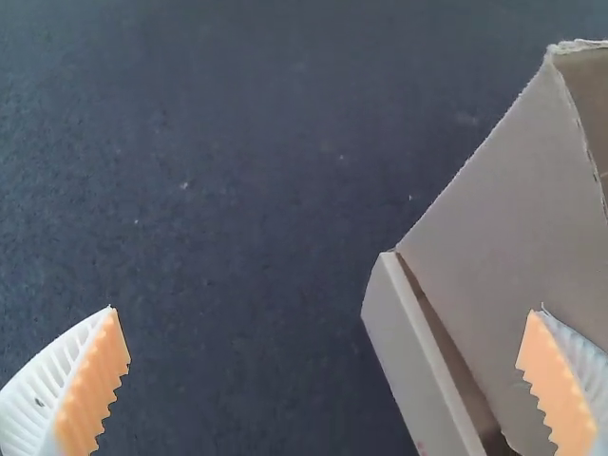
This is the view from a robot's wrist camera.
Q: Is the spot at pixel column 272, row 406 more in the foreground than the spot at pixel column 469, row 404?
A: No.
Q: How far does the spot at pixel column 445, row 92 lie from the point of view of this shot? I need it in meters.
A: 0.34 m.
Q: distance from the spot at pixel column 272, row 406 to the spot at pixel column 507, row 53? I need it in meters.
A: 0.30 m.
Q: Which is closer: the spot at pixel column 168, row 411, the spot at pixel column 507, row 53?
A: The spot at pixel column 168, row 411.
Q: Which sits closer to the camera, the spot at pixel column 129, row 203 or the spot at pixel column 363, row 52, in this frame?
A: The spot at pixel column 129, row 203.
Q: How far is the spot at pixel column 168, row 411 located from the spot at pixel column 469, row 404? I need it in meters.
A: 0.15 m.
